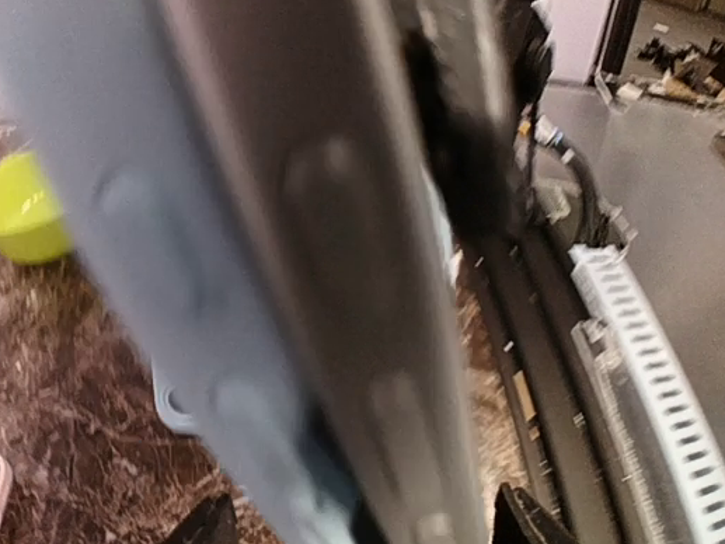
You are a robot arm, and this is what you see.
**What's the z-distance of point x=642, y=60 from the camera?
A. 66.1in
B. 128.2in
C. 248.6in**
B

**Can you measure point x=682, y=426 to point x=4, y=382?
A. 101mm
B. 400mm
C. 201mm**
B

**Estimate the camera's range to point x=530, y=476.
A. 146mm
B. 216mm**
B

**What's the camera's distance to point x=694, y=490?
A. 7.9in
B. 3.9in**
A

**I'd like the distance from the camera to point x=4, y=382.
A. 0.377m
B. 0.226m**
B

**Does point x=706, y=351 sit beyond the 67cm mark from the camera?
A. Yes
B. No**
B

